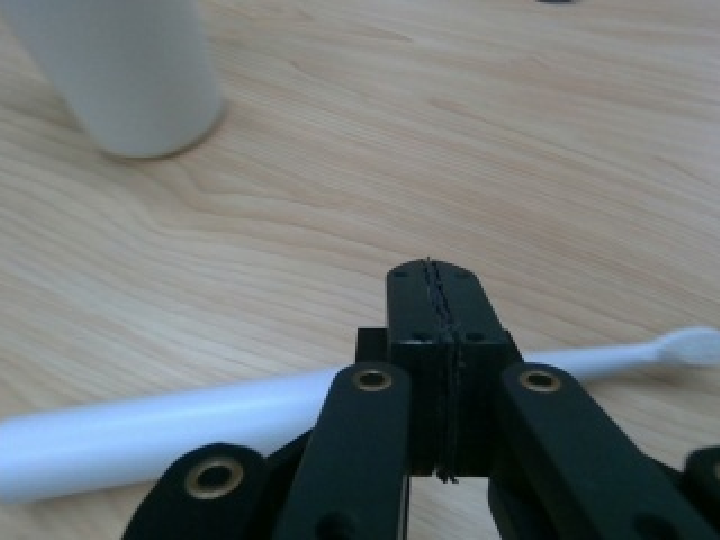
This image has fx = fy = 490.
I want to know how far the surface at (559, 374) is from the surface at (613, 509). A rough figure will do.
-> 1 inch.
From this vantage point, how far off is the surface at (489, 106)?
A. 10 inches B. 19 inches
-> A
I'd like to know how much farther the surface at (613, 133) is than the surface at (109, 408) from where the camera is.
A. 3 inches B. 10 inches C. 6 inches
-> A
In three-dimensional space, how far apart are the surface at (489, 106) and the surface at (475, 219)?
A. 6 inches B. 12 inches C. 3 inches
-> C
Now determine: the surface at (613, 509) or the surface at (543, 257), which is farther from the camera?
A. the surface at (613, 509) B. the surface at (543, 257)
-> B
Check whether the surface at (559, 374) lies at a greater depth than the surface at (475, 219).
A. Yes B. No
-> B
